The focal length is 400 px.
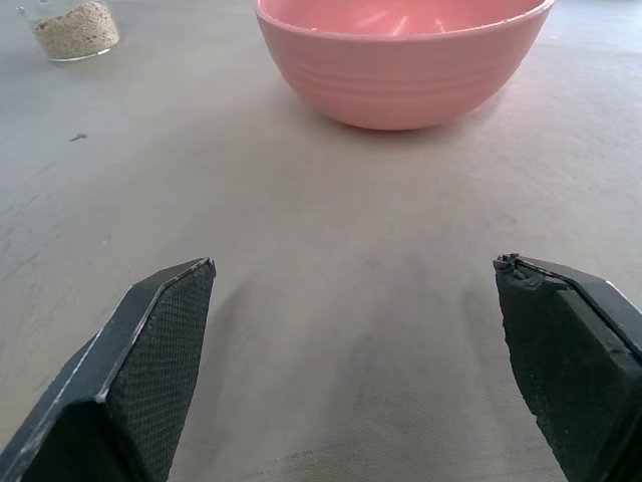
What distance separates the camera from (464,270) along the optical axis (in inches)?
5.00

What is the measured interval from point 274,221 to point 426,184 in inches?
2.47

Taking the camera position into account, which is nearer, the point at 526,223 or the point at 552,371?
the point at 552,371

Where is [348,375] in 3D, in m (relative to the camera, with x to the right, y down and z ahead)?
(0.009, 0.036, 0.105)

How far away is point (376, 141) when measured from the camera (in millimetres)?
182

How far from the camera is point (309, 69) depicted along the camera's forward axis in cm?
16.4

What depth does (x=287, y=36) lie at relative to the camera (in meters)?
0.155

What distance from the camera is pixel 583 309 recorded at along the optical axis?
68 millimetres

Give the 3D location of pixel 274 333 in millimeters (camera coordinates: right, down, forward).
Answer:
(-12, 27, 114)

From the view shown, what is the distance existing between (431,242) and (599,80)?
164 millimetres

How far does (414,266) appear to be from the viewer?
129 millimetres

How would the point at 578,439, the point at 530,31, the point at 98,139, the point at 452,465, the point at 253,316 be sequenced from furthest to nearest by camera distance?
the point at 98,139
the point at 530,31
the point at 253,316
the point at 452,465
the point at 578,439

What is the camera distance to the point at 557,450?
0.072m

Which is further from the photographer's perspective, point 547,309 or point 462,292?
point 462,292

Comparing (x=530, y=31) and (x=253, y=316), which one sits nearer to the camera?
(x=253, y=316)

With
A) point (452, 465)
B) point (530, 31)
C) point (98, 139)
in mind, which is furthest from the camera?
point (98, 139)

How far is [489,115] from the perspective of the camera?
0.640 feet

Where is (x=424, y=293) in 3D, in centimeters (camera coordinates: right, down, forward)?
(3.4, 1.6, 12.1)

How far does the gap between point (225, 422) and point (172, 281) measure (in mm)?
42

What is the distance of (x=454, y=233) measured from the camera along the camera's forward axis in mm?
138

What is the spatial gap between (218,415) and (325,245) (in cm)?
6.4

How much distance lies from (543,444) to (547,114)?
0.161 metres
